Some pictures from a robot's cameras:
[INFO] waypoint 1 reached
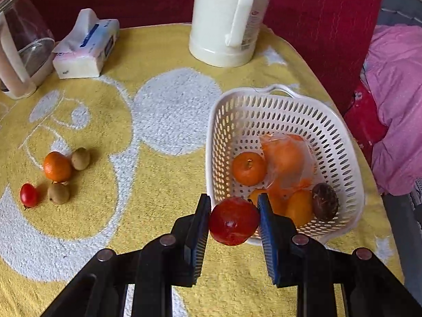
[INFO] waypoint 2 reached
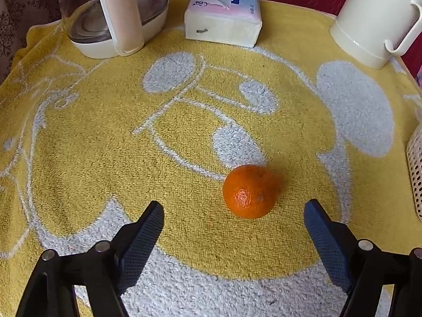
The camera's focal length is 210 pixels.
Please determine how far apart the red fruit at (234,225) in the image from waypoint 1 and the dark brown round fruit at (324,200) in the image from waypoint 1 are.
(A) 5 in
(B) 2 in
A
